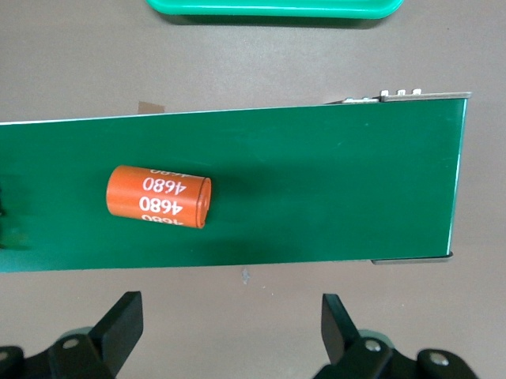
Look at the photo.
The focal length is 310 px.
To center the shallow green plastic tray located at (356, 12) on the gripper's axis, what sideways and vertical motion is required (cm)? Right: 10.7 cm and up: 21.3 cm
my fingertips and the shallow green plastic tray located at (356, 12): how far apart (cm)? About 28.0 cm
